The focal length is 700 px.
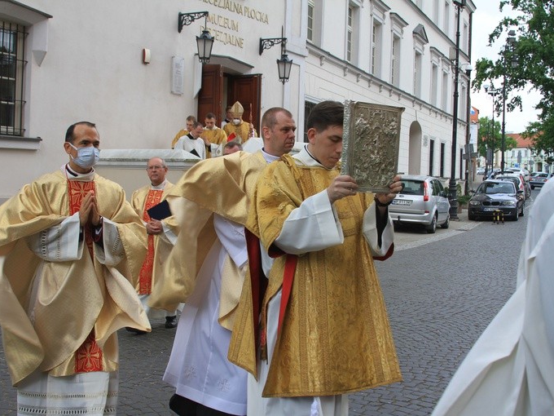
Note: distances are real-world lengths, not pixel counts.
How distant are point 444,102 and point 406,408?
39425 mm

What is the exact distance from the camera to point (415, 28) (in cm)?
3381

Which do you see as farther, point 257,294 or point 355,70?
point 355,70

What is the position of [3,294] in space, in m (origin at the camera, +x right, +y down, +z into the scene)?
(-1.60, 0.50, 4.05)

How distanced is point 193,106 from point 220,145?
2120 millimetres

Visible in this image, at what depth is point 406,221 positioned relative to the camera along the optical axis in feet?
65.5

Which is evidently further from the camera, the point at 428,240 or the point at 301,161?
the point at 428,240

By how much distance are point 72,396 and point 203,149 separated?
10.1 meters

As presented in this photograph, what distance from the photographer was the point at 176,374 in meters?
4.43

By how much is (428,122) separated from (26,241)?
118 ft

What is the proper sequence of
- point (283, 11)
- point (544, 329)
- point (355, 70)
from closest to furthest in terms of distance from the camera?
point (544, 329) → point (283, 11) → point (355, 70)

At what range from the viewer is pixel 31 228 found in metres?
4.07

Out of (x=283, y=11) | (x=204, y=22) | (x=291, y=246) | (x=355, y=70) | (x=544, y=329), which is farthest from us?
(x=355, y=70)

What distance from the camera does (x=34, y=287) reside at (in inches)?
171

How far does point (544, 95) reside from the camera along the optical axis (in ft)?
116

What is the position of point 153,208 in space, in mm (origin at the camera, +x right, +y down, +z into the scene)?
(-811, 3, 4564)

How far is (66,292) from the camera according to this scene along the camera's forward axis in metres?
4.15

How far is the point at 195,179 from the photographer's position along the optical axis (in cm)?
441

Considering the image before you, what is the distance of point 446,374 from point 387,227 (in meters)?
3.20

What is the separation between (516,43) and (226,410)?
3318 cm

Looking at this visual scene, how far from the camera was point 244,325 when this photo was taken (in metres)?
3.40

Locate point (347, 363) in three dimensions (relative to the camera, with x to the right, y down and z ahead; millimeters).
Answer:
(315, 694, 3118)

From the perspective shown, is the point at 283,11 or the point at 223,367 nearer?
the point at 223,367
